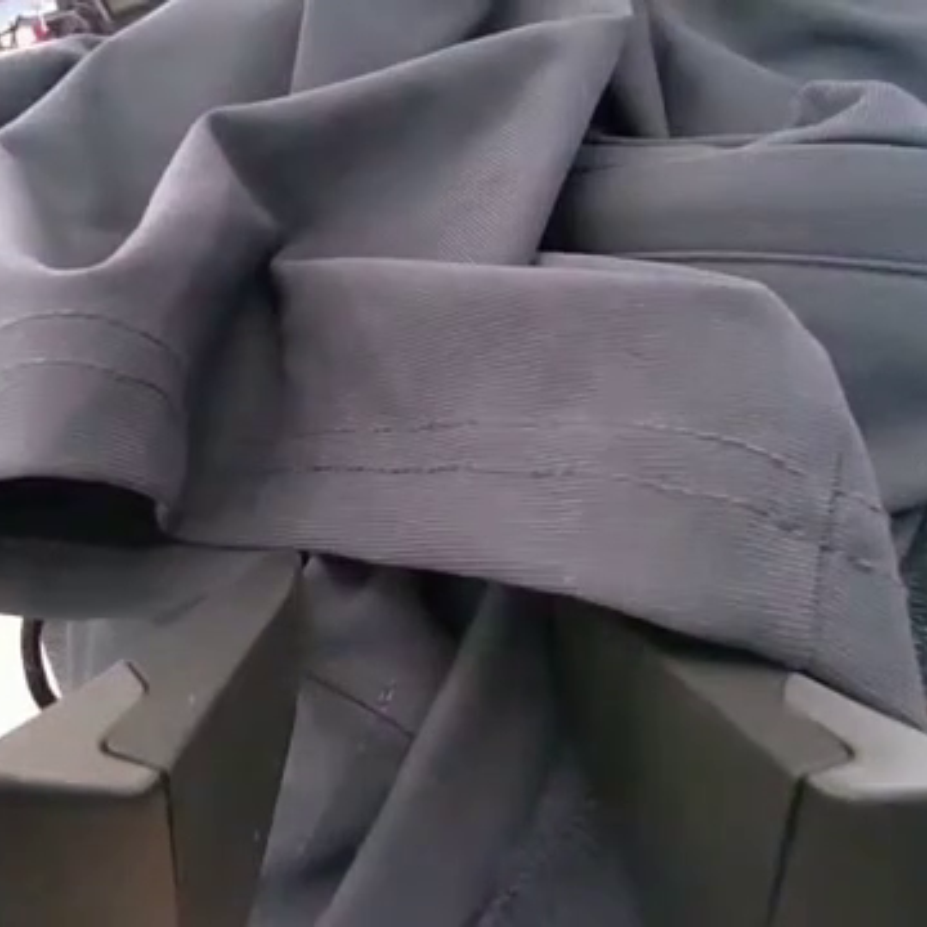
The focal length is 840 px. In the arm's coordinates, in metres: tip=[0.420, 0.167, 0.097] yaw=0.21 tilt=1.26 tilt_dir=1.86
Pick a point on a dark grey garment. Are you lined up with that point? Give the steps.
Dark grey garment: pixel (418, 642)
Going straight down, the gripper lands at: (434, 609)
Gap right in the picture ≈ -0.002 m
Gap up in the picture ≈ -0.009 m
Picture right, in the arm's axes = (cos(yaw), sin(yaw)) = (cos(0.21), sin(0.21)) = (0.978, 0.208)
Picture up, in the arm's axes = (-sin(yaw), cos(yaw)) = (-0.208, 0.978)
Move = gap right × picture right + gap up × picture up = -0.002 × (0.978, 0.208) + (-0.009) × (-0.208, 0.978) = (0.000, -0.009) m
New position = tip + move = (0.420, 0.167) + (0.000, -0.009) = (0.420, 0.158) m
Distance to move = √(0.000² + (-0.009)²) = 0.009 m
Lined up (within 0.02 m)? 0.009 < 0.02, so yes
